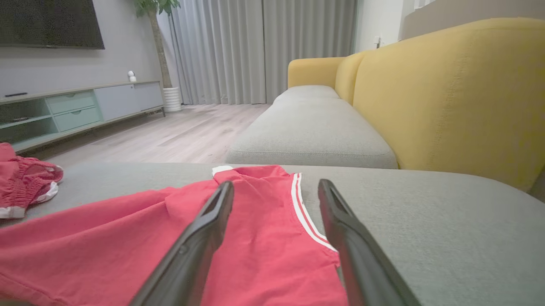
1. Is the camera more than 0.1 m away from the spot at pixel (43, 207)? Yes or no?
yes
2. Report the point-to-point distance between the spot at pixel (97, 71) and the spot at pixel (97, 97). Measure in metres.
distance from the spot at pixel (97, 71) to the spot at pixel (97, 97) is roughly 0.589 m
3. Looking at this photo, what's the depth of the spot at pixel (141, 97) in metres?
The estimated depth of the spot at pixel (141, 97) from the camera is 2.583 m.
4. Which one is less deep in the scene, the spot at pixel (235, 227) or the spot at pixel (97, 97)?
Comparing the spot at pixel (235, 227) with the spot at pixel (97, 97), the nearer to the camera is the spot at pixel (235, 227).
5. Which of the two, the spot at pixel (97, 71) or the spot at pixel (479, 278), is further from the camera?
Between the spot at pixel (97, 71) and the spot at pixel (479, 278), the greater distance from the camera belongs to the spot at pixel (97, 71).
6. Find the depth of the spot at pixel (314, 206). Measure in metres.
From the viewpoint of this photo, the spot at pixel (314, 206) is 0.313 m away.
